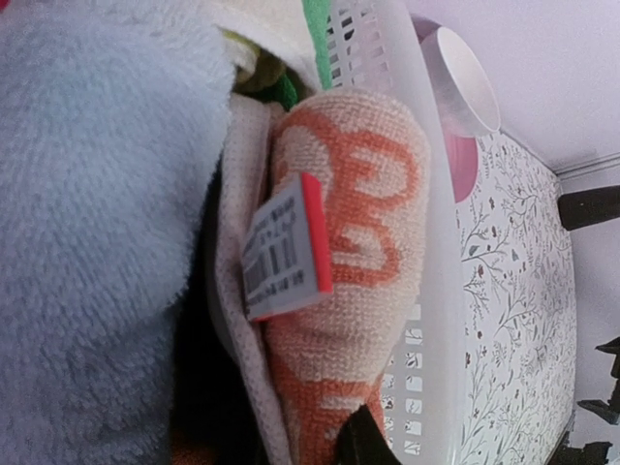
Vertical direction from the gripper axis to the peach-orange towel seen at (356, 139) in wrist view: Up
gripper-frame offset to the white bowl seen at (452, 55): Right by 15.4 cm / up by 12.5 cm / forward by 28.5 cm
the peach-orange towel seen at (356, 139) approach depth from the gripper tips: 0.9 cm
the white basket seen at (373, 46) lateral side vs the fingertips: Right
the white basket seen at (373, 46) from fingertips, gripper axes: Right by 3.3 cm / up by 10.7 cm / forward by 11.2 cm
